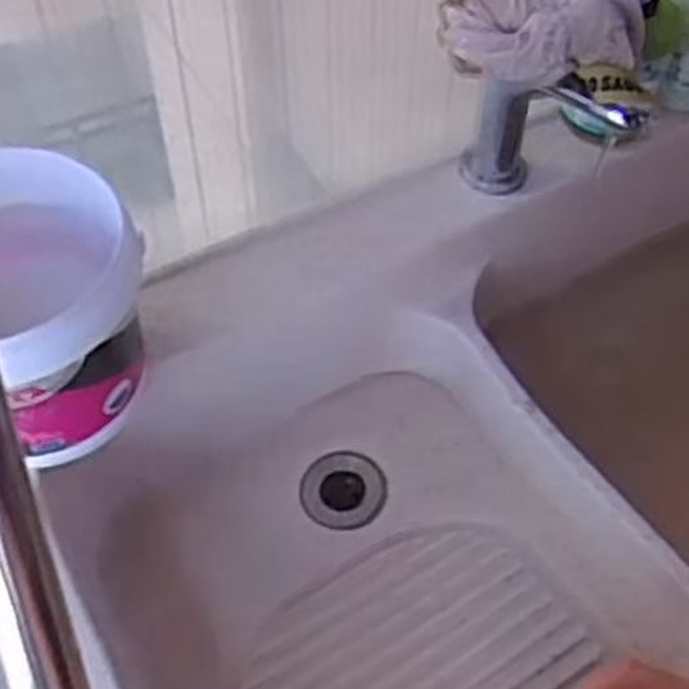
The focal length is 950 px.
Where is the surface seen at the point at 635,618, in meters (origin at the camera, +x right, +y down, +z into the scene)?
(0.190, 0.176, 0.620)

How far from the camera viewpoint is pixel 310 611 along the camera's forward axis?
669mm

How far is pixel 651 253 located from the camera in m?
0.879

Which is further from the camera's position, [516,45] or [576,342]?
[576,342]

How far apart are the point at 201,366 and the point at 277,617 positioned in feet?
0.585

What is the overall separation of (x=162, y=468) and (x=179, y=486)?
0.060ft

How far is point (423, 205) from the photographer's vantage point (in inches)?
29.13

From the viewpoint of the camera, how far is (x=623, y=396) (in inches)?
33.42

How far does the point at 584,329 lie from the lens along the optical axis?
833 mm

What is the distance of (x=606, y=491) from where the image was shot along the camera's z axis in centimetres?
65.2

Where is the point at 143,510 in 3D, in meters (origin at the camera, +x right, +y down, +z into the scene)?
(-0.144, 0.118, 0.718)

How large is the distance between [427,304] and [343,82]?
0.268 meters

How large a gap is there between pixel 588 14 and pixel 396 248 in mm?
228

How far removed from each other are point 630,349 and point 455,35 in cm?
35.8

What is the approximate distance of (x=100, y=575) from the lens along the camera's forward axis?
68.3 cm

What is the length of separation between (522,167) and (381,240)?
13.3cm

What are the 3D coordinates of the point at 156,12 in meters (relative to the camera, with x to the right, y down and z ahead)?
(-0.147, -0.262, 0.745)

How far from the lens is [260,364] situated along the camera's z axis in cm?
69.8

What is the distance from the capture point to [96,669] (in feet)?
1.747
